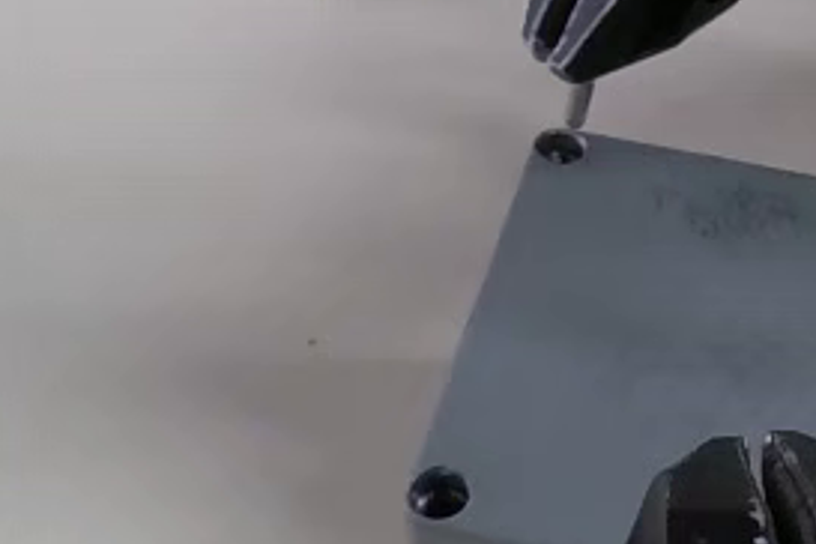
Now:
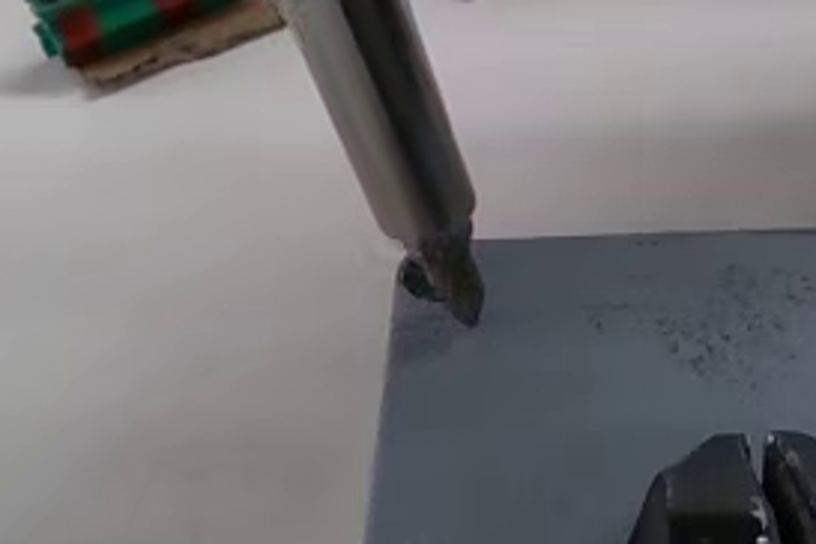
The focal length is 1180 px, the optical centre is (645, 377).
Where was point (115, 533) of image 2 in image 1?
[296, 285]
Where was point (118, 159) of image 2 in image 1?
[344, 39]
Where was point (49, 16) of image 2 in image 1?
out of view
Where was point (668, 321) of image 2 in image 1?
[687, 193]
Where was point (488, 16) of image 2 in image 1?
out of view
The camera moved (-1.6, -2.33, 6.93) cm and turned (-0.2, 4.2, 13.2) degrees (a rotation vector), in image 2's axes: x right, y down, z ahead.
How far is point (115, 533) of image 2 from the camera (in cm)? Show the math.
Same point in image 1: (296, 285)
Lens distortion: small
Corrected for the turn = (296, 285) rotated by (0.2, -4.2, -13.2) degrees = (188, 373)
Shift in y = 373 - 533 = -160 px
Pixels from centre = 373 - 377 = -4 px
Depth = (focal length · move down - pixels from centre · move ahead) / shift = (1180 · (-2.33) - (-4) · 6.93) / (-160) = (-2749.4 - (-27.72)) / (-160) = -2721.68 / (-160) = 17.0 cm
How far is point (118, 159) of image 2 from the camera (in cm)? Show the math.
Same point in image 1: (344, 39)
Lens distortion: small
Corrected for the turn = (344, 39) rotated by (0.2, -4.2, -13.2) degrees = (178, 116)
Shift in x = 178 - 118 = 60 px
Pixels from centre = 178 - 645 = -467 px
Depth = (focal length · move right - pixels from centre · move ahead) / shift = (1180 · (-1.6) - (-467) · 6.93) / 60 = (-1888 - (-3236.31)) / 60 = 1348.31 / 60 = 22.5 cm
